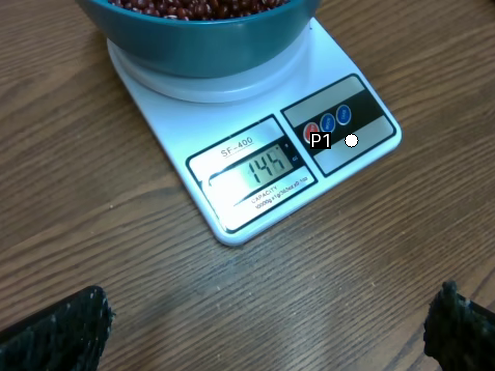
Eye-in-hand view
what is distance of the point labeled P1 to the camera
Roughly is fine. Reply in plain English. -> The distance between the camera and the point labeled P1 comes out to 23 cm.
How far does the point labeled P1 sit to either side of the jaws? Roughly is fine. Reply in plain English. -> For the fingers to line up with the point labeled P1, the hand should shift 5 cm to the right.
